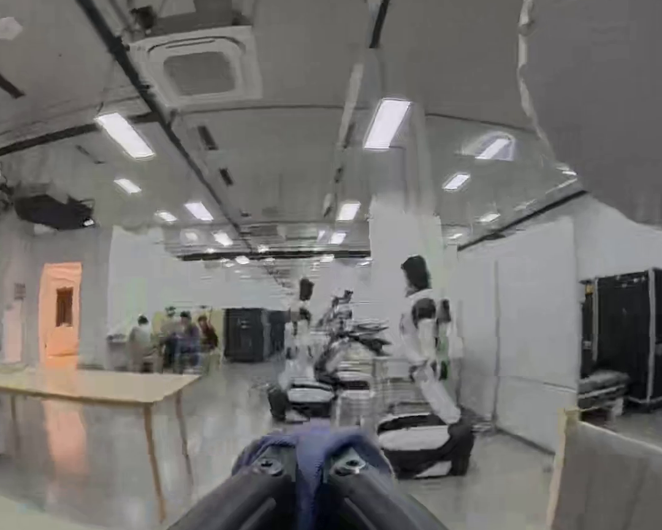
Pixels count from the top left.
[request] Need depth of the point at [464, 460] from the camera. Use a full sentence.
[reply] The camera sees the point at [464, 460] at a depth of 6.6 ft.
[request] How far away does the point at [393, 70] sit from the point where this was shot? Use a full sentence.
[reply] Looking through the camera, the point at [393, 70] is about 17.3 ft away.
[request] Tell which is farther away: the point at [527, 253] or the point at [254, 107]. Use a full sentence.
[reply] Of the pair the point at [527, 253] and the point at [254, 107], the one farther out is the point at [254, 107].
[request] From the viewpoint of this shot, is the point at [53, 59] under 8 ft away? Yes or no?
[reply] No
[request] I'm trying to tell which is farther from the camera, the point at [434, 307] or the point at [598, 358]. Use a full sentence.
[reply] Between the point at [598, 358] and the point at [434, 307], the one that lies farther from the camera is the point at [598, 358].
